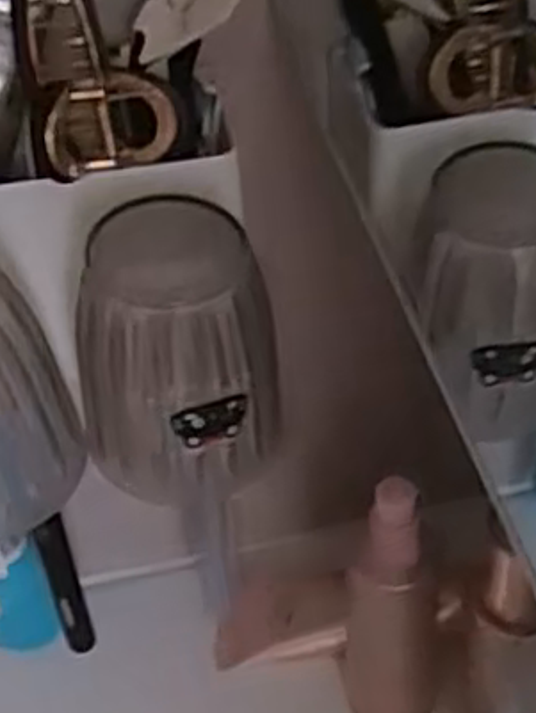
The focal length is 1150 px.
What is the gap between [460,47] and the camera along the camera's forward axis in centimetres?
41.0

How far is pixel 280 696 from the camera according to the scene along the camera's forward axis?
58.2 centimetres

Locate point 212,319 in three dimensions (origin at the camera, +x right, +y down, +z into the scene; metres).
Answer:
(-0.017, -0.011, 0.372)

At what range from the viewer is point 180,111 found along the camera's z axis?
41.7cm

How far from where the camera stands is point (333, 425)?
23.29 inches

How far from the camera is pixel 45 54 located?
43.8cm

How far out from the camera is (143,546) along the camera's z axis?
631 mm

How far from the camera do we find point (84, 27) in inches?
16.84

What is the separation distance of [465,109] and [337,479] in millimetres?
261

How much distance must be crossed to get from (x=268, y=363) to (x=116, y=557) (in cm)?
26.3

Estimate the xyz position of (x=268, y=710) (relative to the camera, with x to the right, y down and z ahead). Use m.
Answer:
(0.000, 0.182, 0.578)

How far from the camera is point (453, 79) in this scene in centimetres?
41.3

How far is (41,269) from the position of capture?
434mm

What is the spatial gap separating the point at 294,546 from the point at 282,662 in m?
0.087

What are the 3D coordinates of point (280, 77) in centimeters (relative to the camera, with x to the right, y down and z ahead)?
(0.6, -10.6, 45.4)
